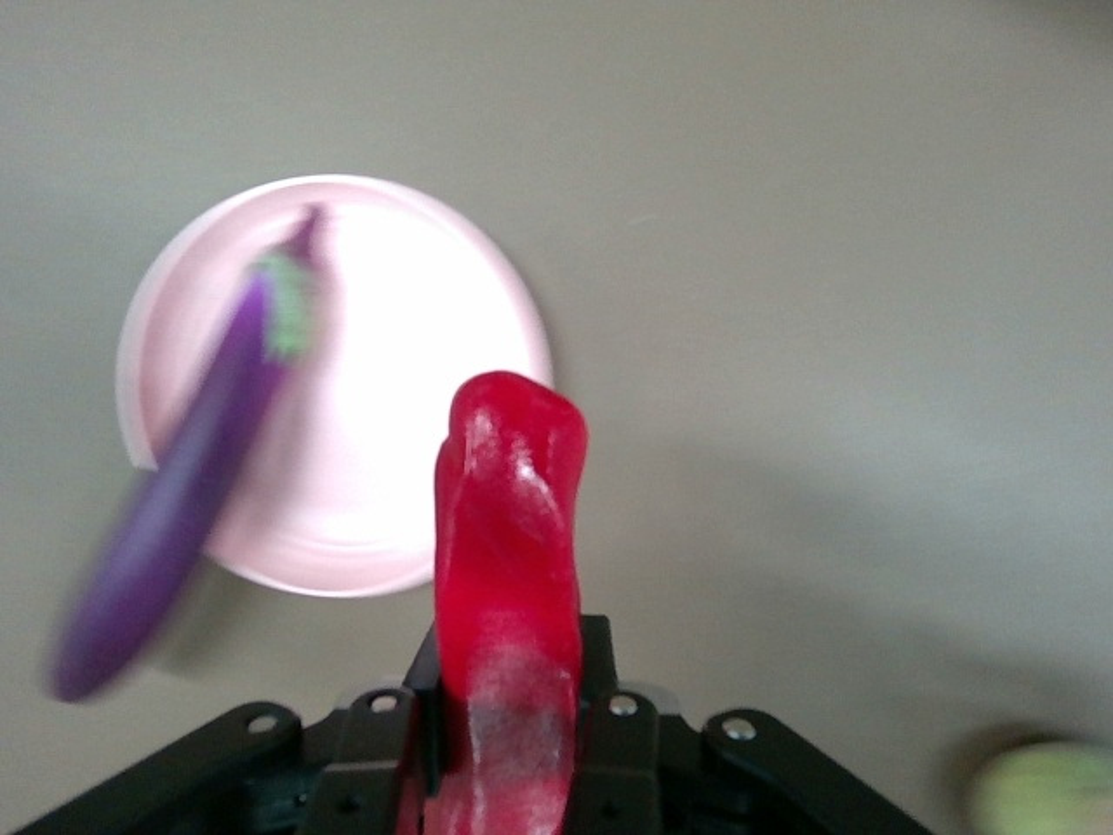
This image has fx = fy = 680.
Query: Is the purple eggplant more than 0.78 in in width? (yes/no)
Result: yes
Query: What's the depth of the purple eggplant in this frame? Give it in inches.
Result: 11.3
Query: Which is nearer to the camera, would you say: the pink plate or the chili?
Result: chili
